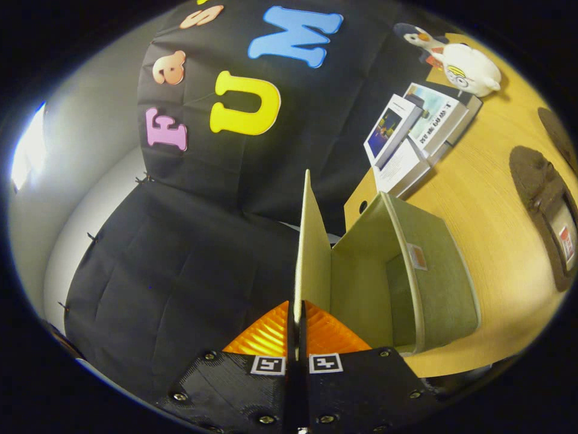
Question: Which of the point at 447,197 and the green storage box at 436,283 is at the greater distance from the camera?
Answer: the point at 447,197

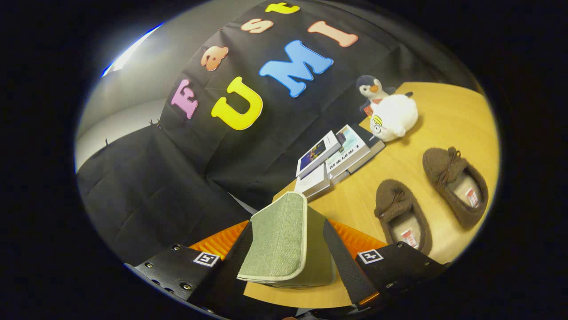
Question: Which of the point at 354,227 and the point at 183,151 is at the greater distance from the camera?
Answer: the point at 183,151

